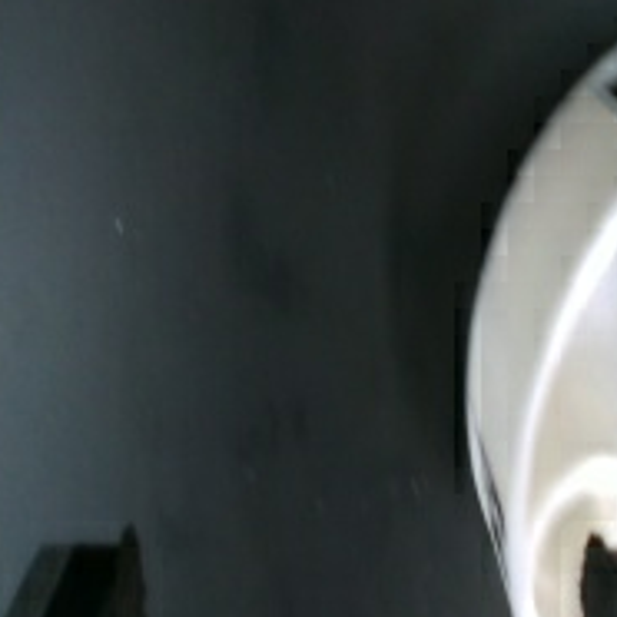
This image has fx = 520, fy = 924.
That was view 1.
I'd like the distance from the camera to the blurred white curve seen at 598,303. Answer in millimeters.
123 mm
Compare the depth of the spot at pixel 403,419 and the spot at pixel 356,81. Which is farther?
the spot at pixel 403,419
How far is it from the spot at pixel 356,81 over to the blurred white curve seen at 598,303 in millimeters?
65 mm
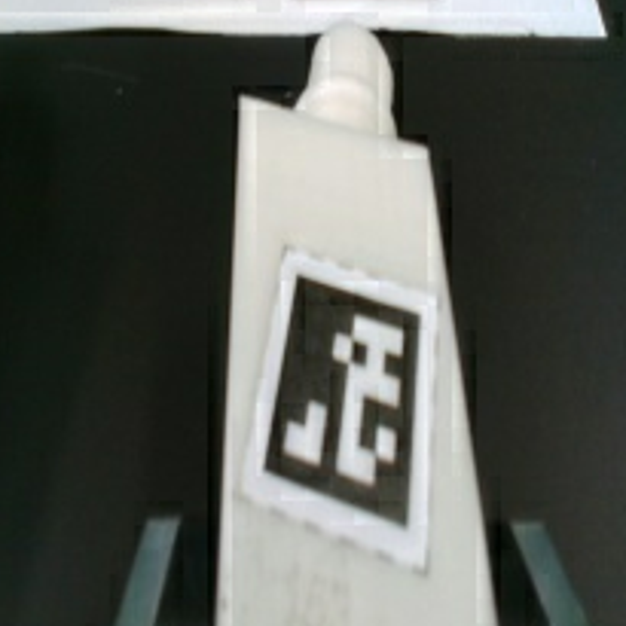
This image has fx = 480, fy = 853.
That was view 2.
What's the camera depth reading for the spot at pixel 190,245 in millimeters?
125 mm
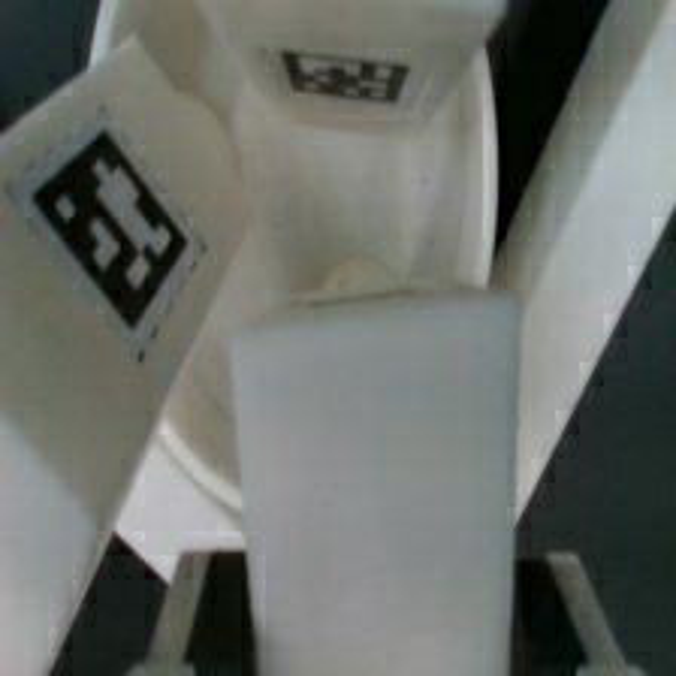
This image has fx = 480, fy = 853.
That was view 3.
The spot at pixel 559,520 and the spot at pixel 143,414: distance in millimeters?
139 mm
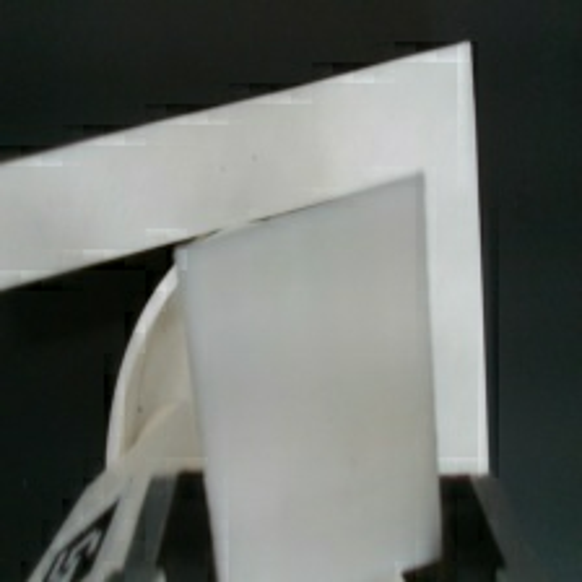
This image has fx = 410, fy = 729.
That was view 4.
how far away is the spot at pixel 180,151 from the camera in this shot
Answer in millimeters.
121 mm
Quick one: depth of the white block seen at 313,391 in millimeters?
68 mm
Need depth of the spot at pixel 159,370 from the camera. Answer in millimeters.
147 mm
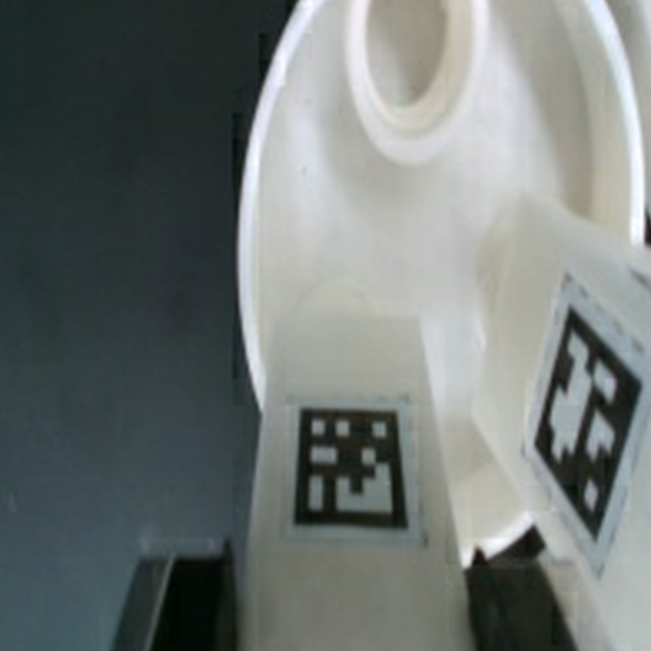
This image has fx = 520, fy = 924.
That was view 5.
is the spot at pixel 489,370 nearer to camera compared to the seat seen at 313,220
yes
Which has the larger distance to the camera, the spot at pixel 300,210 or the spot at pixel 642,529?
the spot at pixel 300,210
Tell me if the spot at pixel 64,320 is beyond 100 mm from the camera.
yes
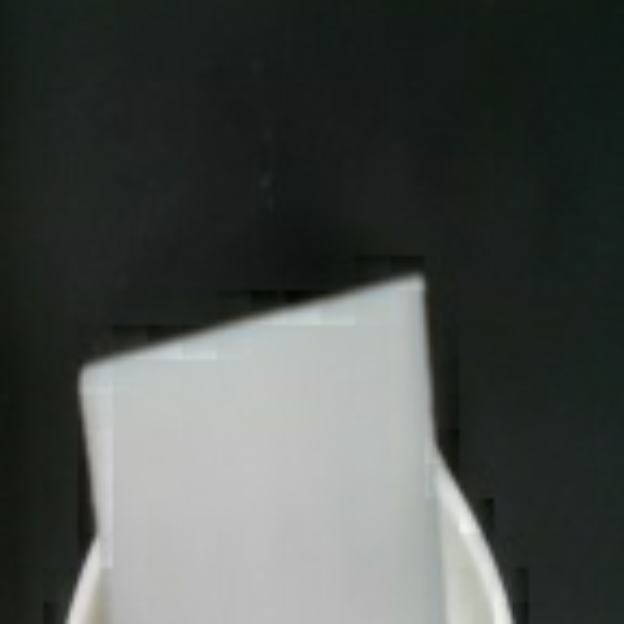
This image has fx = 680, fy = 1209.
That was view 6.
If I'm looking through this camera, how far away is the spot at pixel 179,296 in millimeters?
165 mm
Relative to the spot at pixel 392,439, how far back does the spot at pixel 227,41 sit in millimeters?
90 mm
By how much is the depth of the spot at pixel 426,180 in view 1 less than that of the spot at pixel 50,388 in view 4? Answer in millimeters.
32 mm
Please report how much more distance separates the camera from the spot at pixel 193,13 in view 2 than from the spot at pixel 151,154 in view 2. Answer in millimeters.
21 mm
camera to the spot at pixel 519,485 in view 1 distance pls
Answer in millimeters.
110 mm
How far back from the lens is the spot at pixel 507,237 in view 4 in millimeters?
162 mm
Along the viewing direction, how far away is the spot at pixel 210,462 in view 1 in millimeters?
148 mm
